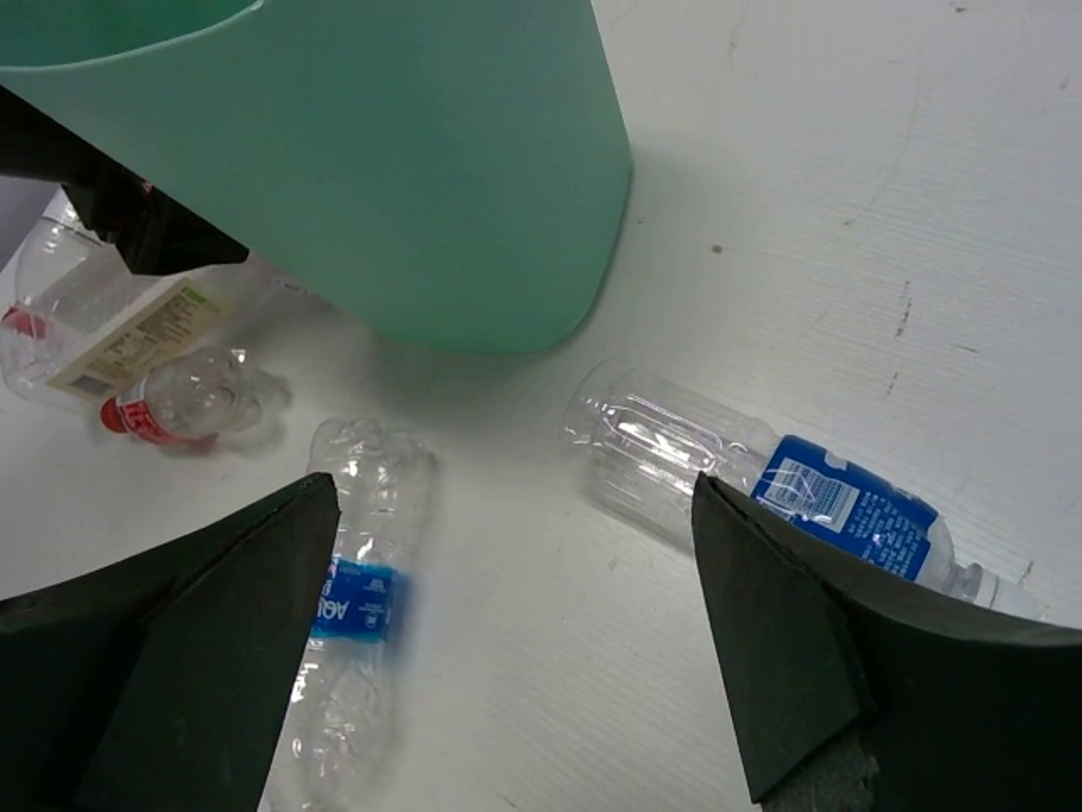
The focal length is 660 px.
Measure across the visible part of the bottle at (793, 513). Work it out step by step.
Actual size ~ 23.7 cm
Edges: (567, 418), (1036, 617)
Size in pixels = sqrt((1036 - 567)**2 + (617 - 418)**2) = 509 px
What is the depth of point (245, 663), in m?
0.104
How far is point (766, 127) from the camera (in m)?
0.417
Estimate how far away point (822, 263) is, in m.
0.373
